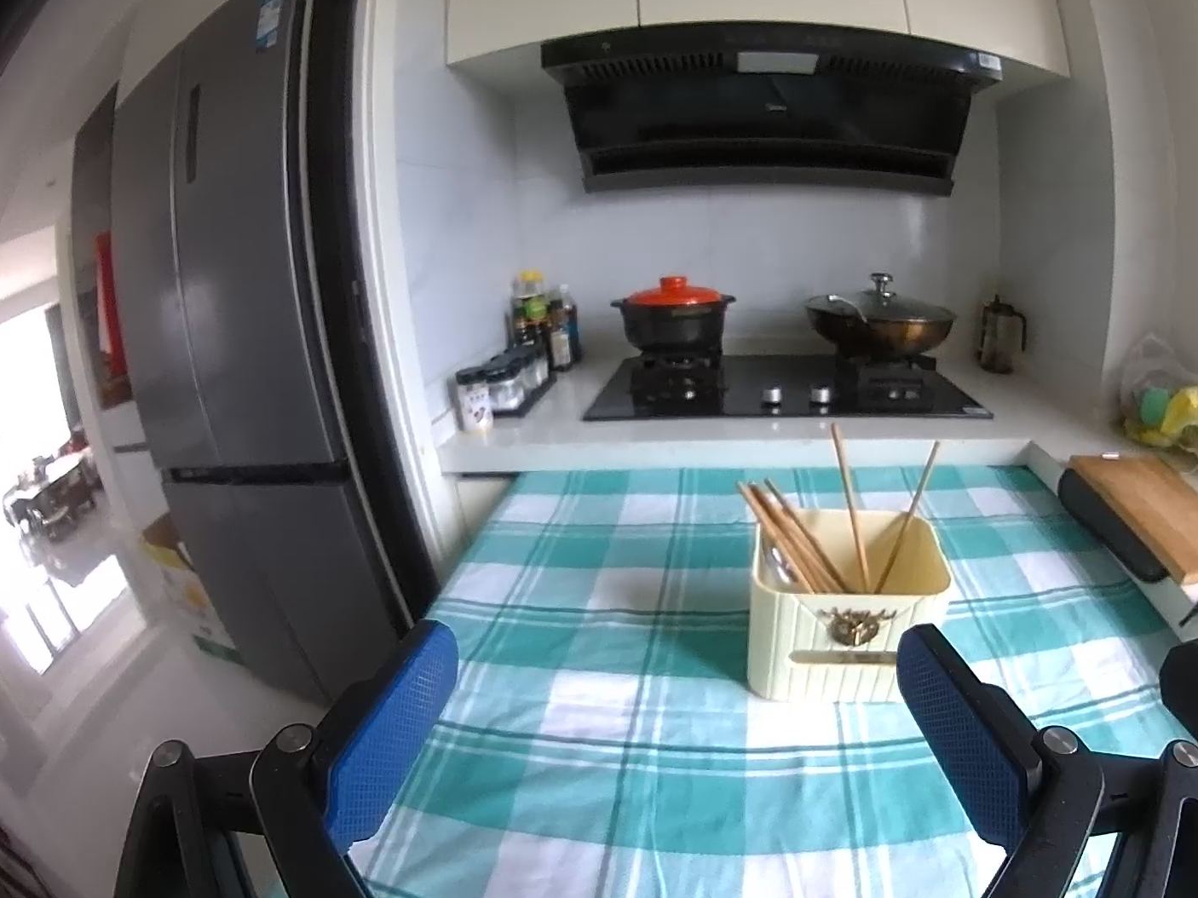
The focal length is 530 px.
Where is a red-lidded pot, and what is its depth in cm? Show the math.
Pixel: (680, 318)
Endpoints: (622, 314), (724, 314)
Size in pixels = 724 - 622 = 102 px
Actual size ≈ 20.0 cm
Distance from the camera = focal length × actual size / size in pixels = 530 × 20.0 / 102 = 103.9 cm
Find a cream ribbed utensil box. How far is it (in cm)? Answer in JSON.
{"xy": [813, 644], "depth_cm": 39.1}
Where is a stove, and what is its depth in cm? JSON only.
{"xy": [647, 387], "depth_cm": 101.4}
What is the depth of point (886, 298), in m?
0.96
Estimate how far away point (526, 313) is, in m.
1.15
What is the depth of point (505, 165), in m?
1.07
